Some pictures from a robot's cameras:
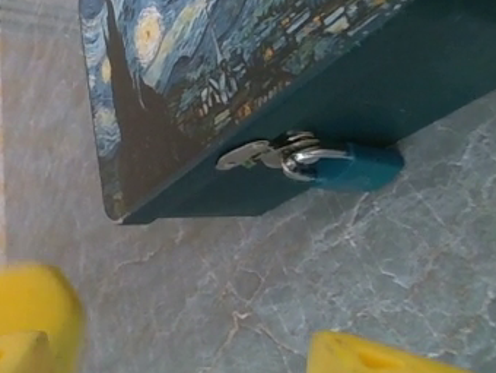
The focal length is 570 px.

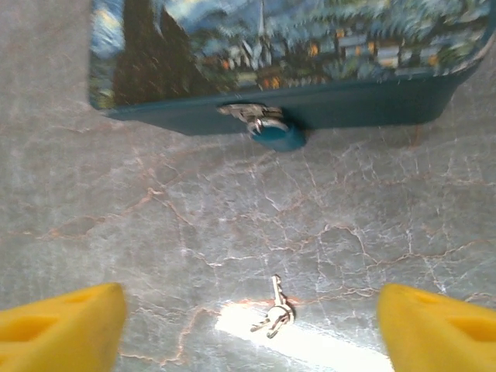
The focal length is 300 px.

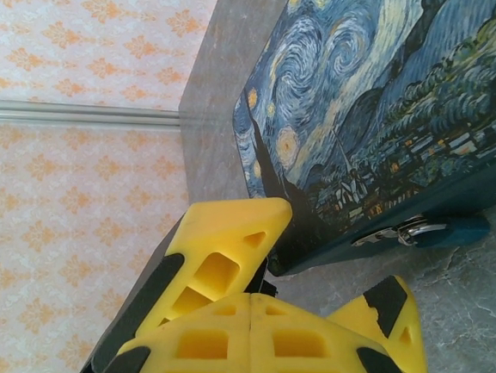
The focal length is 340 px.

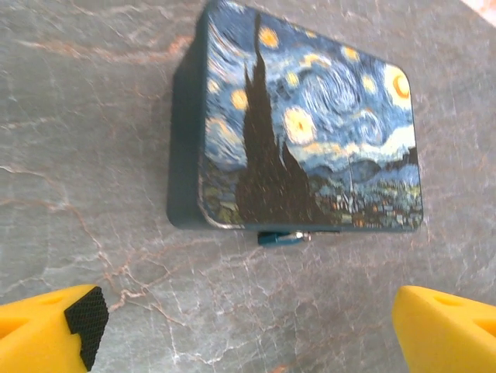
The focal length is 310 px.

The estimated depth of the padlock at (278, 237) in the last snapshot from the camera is nine inches.
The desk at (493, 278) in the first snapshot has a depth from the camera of seven inches.
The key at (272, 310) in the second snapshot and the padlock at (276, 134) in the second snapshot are four inches apart.
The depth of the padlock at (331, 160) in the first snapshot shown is eight inches.
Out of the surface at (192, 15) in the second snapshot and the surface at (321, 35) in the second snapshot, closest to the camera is the surface at (321, 35) in the second snapshot.
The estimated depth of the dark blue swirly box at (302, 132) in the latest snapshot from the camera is seven inches.
